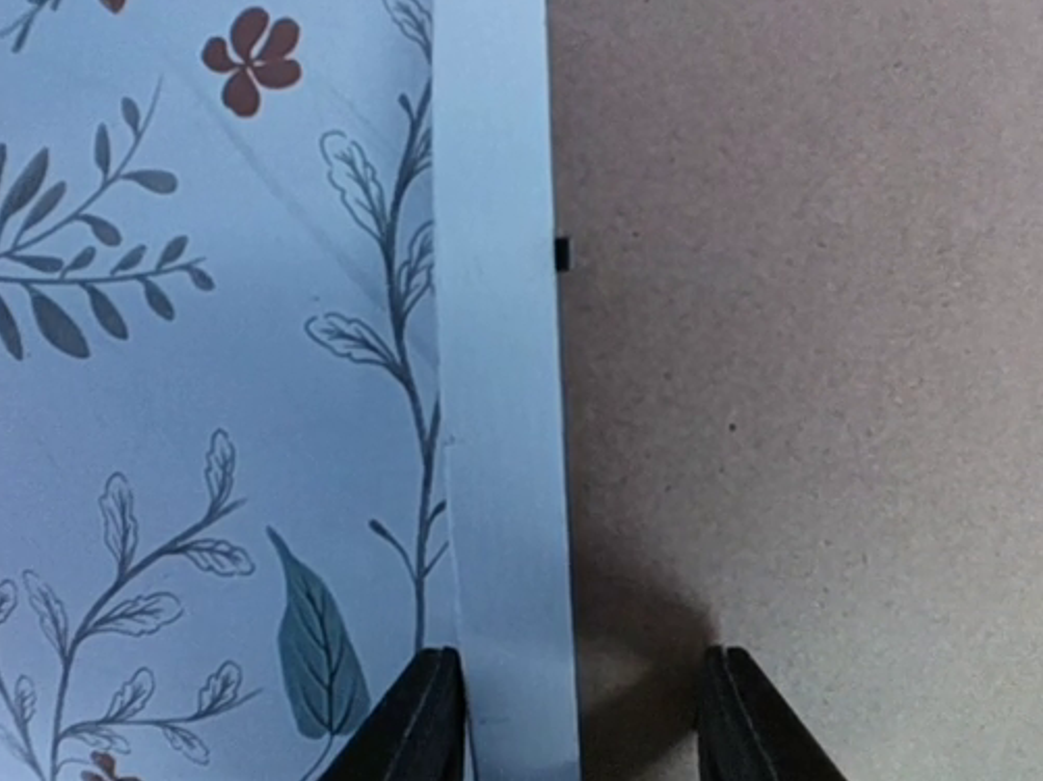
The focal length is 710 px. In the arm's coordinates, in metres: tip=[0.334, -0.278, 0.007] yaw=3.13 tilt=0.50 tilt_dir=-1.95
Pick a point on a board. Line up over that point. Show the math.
Board: at (877, 293)
Spot straight below the gripper: (582, 680)
Error right in the picture ≈ 0.047 m
Error up in the picture ≈ 0.057 m
Picture right, in the arm's axes = (cos(yaw), sin(yaw)) = (cos(3.13), sin(3.13)) = (-1.000, 0.012)
Picture up, in the arm's axes = (-sin(yaw), cos(yaw)) = (-0.012, -1.000)
Move = error right * picture right + error up * picture up = 0.047 * (-1.000, 0.012) + 0.057 * (-0.012, -1.000) = (-0.048, -0.056) m
Target = tip + move = (0.334, -0.278) + (-0.048, -0.056) = (0.286, -0.334) m
Distance to move = sqrt((-0.048)^2 + (-0.056)^2) = 0.074 m
Lined up already (within 0.02 m)? 0.074 >= 0.02, so no
